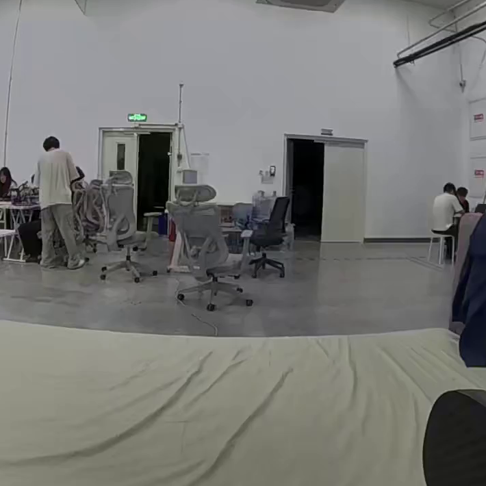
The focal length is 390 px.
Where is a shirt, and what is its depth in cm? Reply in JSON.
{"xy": [59, 172], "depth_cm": 461.9}
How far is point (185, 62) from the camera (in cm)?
729.5
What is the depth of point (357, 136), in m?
7.472
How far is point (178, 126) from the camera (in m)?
7.320
